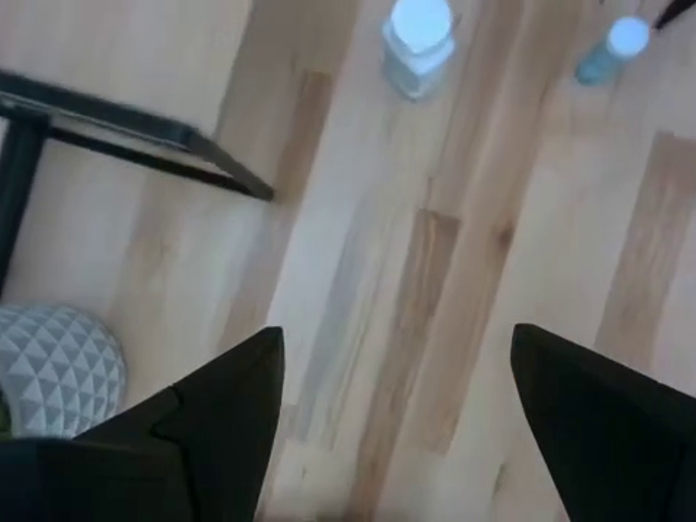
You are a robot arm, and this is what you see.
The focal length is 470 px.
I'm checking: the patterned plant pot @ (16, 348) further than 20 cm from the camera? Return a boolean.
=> True
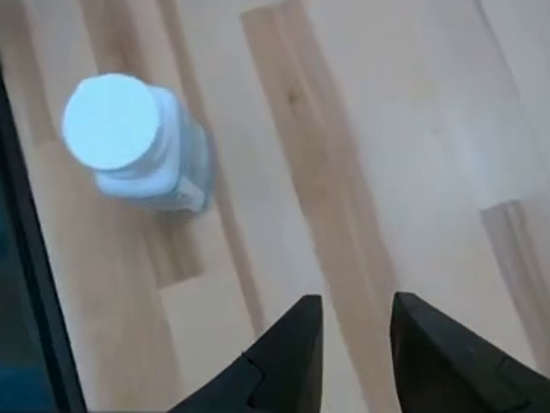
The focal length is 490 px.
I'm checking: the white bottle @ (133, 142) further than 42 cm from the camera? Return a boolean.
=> False
